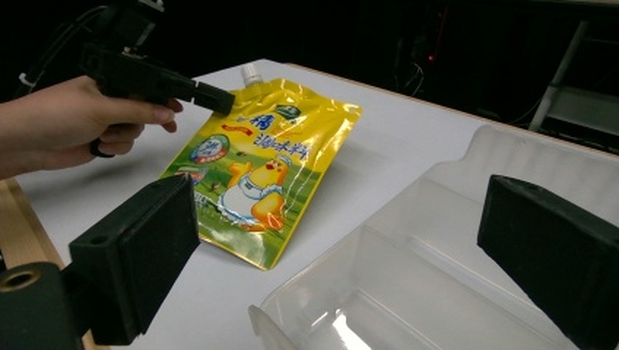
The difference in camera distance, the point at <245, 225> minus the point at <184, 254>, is 180 millimetres.
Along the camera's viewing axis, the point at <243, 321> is 213 millimetres out.
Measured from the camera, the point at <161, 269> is 73 millimetres away.
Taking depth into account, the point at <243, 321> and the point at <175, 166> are 168 millimetres apart.
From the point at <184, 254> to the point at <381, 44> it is 1585 millimetres.
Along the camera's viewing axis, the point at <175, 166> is 310 millimetres out.
